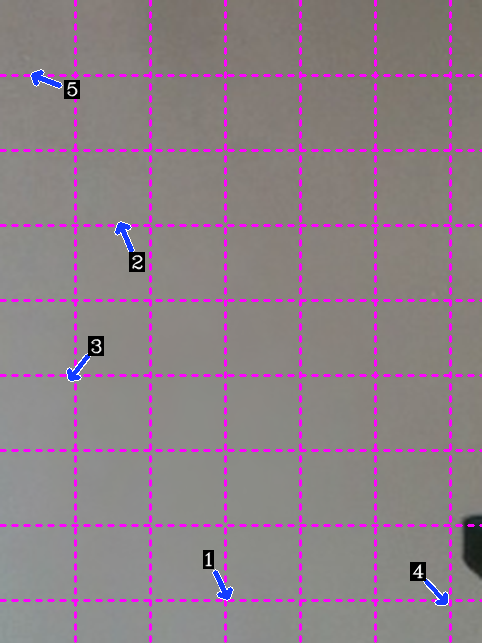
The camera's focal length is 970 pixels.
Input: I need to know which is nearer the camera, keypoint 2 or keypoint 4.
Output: Keypoint 2, I think.
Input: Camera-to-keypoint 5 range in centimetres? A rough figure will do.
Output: The camera is 56 centimeters from keypoint 5.
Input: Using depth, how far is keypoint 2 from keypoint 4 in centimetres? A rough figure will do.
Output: My estimate is 35 centimeters.
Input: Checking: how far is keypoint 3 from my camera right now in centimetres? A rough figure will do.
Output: The camera is 60 centimeters from keypoint 3.
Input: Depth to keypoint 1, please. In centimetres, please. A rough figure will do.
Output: About 66 centimeters from the camera.
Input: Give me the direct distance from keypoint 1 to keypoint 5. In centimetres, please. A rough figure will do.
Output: It's about 36 centimeters.
